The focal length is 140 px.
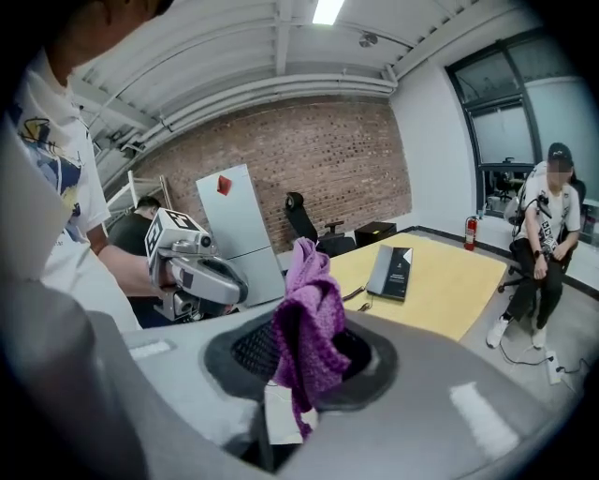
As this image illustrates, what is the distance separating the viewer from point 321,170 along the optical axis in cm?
184.2

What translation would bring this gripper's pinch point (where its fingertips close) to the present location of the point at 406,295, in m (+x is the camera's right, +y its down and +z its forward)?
(0.308, 0.115, 0.243)

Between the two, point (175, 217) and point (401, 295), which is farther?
point (401, 295)

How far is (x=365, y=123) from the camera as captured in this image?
175.1cm

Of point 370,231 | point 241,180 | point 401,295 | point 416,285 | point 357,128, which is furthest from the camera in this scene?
point 357,128

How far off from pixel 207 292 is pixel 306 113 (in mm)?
2325

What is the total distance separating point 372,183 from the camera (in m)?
1.997

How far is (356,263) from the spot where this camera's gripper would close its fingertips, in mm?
558

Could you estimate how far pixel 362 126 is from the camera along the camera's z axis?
69.27 inches

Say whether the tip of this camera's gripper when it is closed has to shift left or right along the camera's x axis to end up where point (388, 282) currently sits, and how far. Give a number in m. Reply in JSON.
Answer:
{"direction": "right", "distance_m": 0.252}

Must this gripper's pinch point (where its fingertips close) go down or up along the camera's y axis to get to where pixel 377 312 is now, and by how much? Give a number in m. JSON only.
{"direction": "down", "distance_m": 0.145}

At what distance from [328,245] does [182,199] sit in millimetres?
2068

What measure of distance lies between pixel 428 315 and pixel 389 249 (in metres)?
0.238

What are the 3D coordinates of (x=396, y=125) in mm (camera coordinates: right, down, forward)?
(1574, -1954, 1795)

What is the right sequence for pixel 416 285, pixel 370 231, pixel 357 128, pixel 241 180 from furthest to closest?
1. pixel 357 128
2. pixel 370 231
3. pixel 241 180
4. pixel 416 285

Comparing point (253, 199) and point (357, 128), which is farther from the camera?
point (357, 128)

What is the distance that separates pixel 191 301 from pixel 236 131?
2151 mm

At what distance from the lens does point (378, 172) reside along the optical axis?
1964mm

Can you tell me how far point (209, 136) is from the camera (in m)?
1.455

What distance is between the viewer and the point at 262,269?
141.2 cm

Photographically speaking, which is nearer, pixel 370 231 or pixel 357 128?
pixel 370 231

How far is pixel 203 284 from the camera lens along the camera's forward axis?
13.9 centimetres

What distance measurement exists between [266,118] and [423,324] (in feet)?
7.755

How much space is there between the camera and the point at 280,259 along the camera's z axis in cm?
204.5

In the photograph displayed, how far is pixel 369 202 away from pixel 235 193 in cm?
186.2

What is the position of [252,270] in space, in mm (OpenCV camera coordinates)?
(-540, 326, 1389)

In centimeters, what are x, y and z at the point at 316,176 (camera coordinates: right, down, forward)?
(16.5, -85.2, 185.2)
